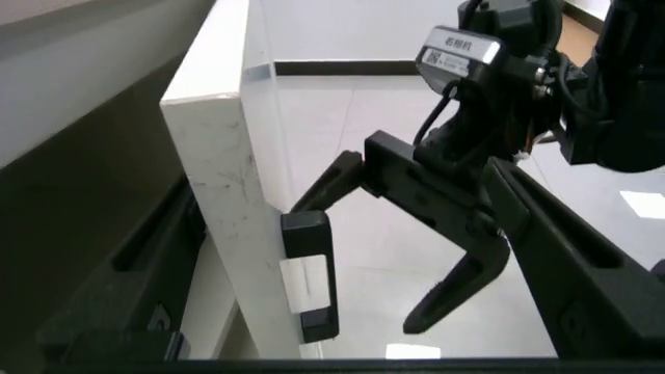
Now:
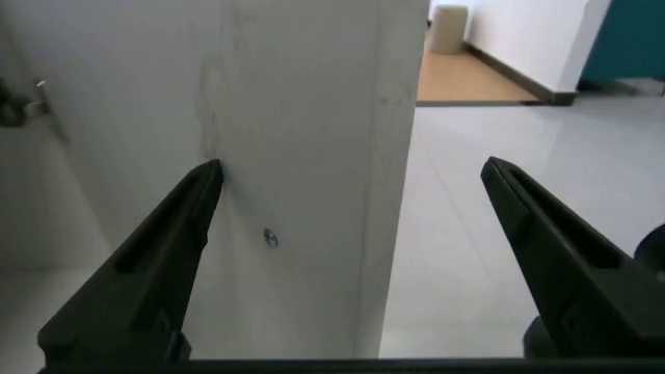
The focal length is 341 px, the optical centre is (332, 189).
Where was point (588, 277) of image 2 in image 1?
on the gripper
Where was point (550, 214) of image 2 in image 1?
on the gripper
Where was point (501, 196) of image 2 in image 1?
on the gripper
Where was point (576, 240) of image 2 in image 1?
on the gripper
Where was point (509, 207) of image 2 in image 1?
on the gripper
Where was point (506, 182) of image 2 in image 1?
on the gripper
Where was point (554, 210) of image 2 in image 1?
on the gripper
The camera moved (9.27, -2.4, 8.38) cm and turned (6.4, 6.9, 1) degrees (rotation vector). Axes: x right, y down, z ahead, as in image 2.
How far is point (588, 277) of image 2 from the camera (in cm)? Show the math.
In image 1: it moves with the camera, so can't triangulate
Depth ≈ 7.3 cm
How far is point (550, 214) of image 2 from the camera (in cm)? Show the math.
In image 1: it moves with the camera, so can't triangulate
Depth ≈ 9.4 cm
